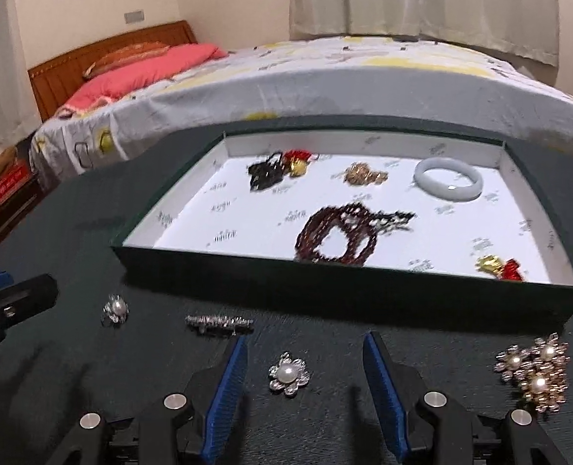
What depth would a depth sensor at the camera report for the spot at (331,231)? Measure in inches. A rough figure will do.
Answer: 9
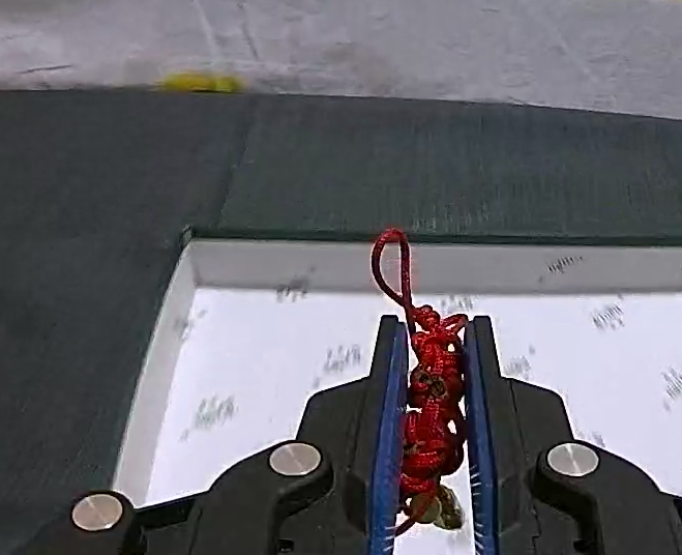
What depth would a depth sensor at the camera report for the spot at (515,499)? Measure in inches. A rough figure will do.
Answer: 3
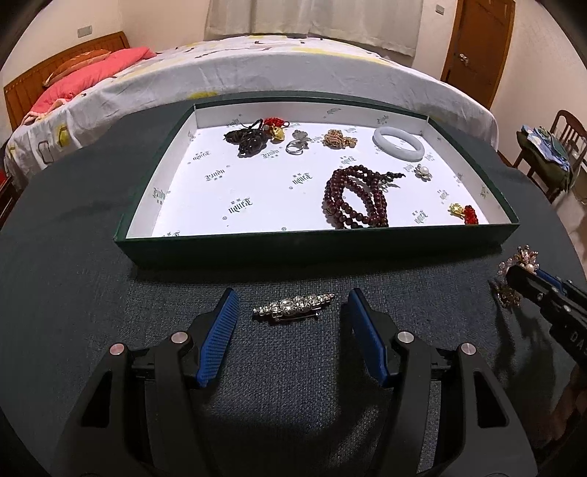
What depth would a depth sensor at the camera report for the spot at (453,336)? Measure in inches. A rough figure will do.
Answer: 4
